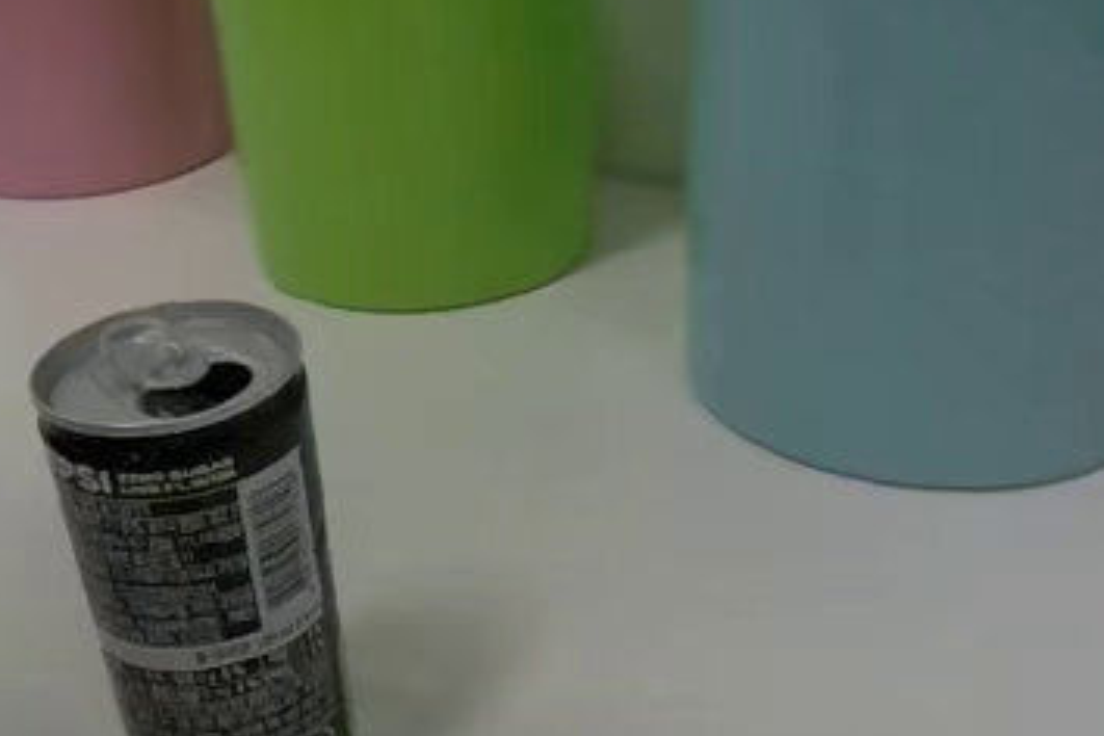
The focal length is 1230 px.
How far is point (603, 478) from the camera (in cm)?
37.5
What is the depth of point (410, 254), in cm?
46.8
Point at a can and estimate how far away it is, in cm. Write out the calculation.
Location: (194, 569)
Opposite edges: (85, 588), (326, 537)
Size in pixels = √((326 - 85)² + (588 - 537)²) = 246 px
Real size ≈ 4.8 cm
Depth = focal length · real size / size in pixels = 1230 · 4.8 / 246 = 24.0 cm
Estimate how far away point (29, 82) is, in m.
0.593
